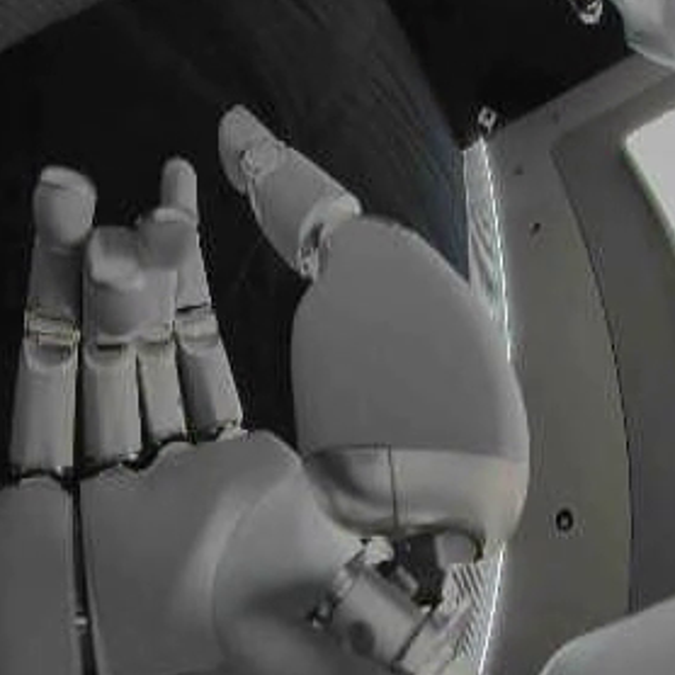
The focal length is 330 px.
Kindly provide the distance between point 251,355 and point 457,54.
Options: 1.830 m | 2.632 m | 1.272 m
2.632 m

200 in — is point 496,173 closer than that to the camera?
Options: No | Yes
Yes

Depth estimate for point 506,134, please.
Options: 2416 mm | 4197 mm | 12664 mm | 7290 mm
2416 mm

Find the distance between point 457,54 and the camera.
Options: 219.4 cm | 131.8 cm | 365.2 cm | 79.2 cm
219.4 cm

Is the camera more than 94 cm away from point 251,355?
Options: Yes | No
No

